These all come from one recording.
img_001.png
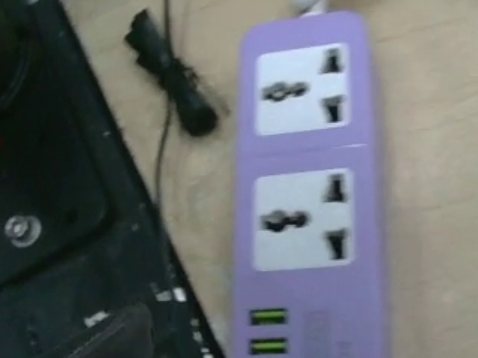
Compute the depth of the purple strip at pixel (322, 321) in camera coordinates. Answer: 7.9 inches
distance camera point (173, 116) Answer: 11.3 inches
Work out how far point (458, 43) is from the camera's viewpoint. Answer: 10.0 inches
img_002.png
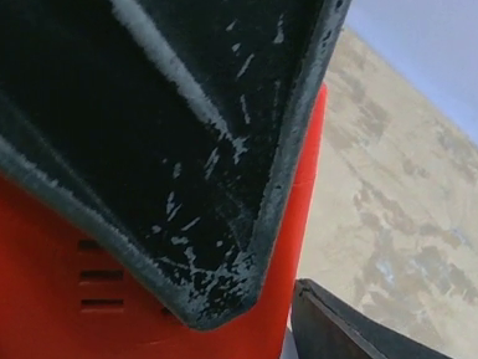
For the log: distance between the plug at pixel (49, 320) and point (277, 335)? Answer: 1.7 inches
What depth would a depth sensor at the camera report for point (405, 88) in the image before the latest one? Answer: 10.0 inches
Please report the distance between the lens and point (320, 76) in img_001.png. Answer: 9.2 inches
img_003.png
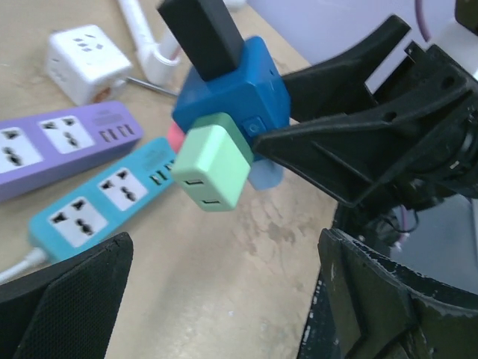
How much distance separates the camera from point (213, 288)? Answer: 13.5 inches
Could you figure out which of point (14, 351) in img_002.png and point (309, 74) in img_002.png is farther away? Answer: Point (14, 351) in img_002.png
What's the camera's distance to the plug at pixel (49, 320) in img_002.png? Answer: 3.5 inches
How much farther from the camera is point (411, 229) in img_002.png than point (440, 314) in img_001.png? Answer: 9.5 inches
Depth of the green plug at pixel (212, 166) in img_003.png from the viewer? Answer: 6.7 inches
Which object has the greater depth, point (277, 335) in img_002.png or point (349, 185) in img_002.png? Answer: Point (349, 185) in img_002.png
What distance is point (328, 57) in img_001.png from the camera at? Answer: 9.3 inches
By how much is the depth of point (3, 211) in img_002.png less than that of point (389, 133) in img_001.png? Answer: 6.7 inches
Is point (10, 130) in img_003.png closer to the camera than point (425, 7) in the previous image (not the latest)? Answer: Yes
